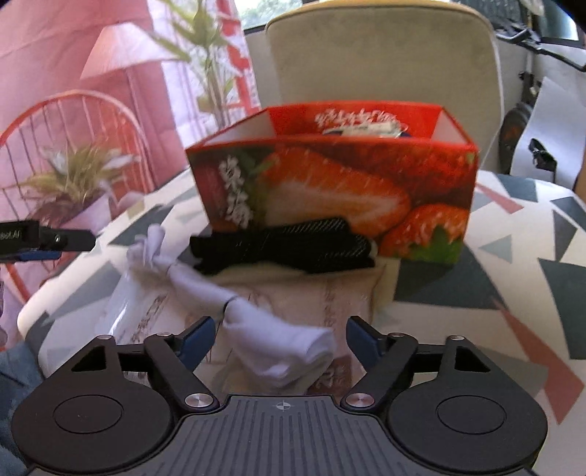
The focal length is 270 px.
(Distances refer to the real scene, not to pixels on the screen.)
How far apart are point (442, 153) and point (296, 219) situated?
0.525ft

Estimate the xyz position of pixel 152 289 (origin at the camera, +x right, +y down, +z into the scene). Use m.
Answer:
(-0.138, 0.036, 0.272)

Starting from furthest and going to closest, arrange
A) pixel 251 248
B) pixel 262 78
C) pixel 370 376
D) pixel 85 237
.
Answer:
1. pixel 262 78
2. pixel 251 248
3. pixel 85 237
4. pixel 370 376

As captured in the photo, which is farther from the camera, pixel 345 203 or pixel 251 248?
pixel 251 248

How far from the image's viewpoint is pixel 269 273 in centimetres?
28.3

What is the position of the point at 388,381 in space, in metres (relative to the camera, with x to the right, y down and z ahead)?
(0.029, 0.033, 0.063)

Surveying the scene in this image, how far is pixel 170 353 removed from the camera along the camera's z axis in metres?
0.077

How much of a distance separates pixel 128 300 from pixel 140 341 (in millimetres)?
71

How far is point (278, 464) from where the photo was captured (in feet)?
0.127

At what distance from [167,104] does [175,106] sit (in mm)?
30

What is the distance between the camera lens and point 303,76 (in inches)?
16.30

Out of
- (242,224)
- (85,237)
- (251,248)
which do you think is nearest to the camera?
(85,237)

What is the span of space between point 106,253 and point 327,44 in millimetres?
501

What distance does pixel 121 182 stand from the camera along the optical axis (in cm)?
51.5

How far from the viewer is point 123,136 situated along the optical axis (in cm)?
48.7

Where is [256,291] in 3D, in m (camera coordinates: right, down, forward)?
(-0.023, 0.034, 0.261)

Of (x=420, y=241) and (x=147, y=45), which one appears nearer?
(x=420, y=241)

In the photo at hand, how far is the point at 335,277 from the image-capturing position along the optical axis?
251 millimetres

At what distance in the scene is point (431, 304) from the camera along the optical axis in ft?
0.705

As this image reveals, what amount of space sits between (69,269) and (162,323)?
32.2 centimetres

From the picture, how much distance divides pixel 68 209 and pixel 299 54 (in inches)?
20.24

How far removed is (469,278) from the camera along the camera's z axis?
224 mm

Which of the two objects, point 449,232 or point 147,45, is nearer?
point 449,232
